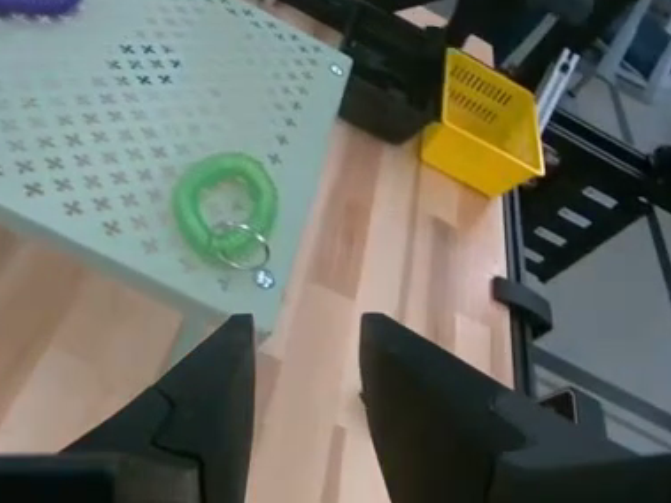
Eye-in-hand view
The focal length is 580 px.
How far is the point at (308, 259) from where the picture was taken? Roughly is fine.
44cm.
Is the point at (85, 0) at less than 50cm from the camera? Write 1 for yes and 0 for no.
1
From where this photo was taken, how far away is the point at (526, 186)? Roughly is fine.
79cm.
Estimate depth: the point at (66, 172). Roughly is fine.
21cm.
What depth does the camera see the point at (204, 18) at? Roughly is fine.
32cm.
